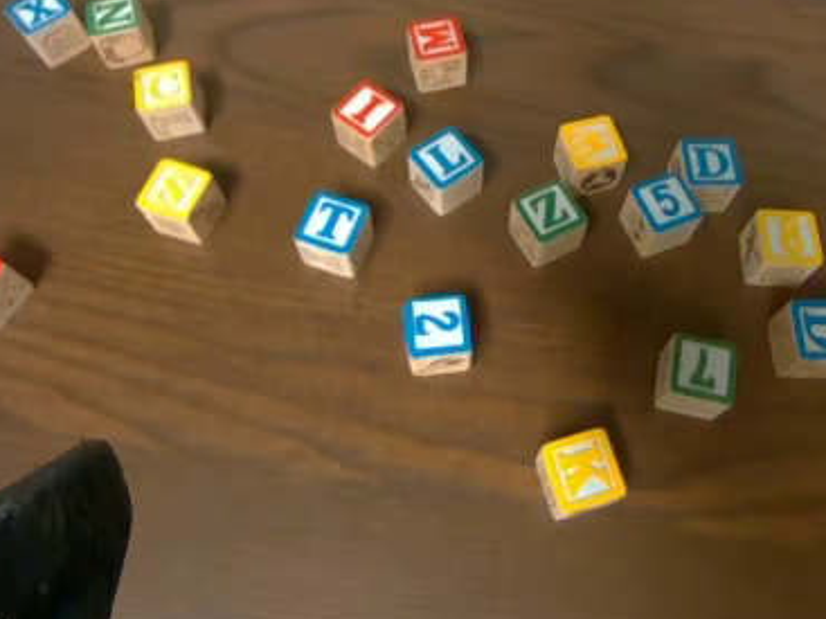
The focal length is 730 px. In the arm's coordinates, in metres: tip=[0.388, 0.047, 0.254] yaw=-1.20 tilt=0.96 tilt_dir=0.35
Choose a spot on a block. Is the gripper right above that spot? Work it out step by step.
Block: pixel (577, 464)
Spot straight below the gripper: (461, 602)
Error right in the picture ≈ 0.049 m
Error up in the picture ≈ 0.053 m
Picture right, in the arm's axes = (cos(yaw), sin(yaw)) = (cos(-1.20), sin(-1.20)) = (0.362, -0.932)
Picture up, in the arm's axes = (-sin(yaw), cos(yaw)) = (0.932, 0.362)
Move = error right · picture right + error up · picture up = 0.049 · (0.362, -0.932) + 0.053 · (0.932, 0.362) = (0.067, -0.026) m
Goal = tip + move = (0.388, 0.047) + (0.067, -0.026) = (0.455, 0.021) m
Length of the move = √(0.067² + (-0.026)²) = 0.072 m
Lined up (within 0.02 m)? 0.072 ≥ 0.02, so no
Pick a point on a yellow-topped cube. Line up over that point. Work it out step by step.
Yellow-topped cube: pixel (165, 97)
Spot straight below the gripper: (461, 602)
Error right in the picture ≈ -0.169 m
Error up in the picture ≈ 0.243 m
Picture right, in the arm's axes = (cos(yaw), sin(yaw)) = (cos(-1.20), sin(-1.20)) = (0.362, -0.932)
Picture up, in the arm's axes = (-sin(yaw), cos(yaw)) = (0.932, 0.362)
Move = error right · picture right + error up · picture up = -0.169 · (0.362, -0.932) + 0.243 · (0.932, 0.362) = (0.165, 0.245) m
Goal = tip + move = (0.388, 0.047) + (0.165, 0.245) = (0.553, 0.292) m
Length of the move = √(0.165² + 0.245²) = 0.295 m
Lined up to begin with (within 0.02 m)? 0.295 ≥ 0.02, so no
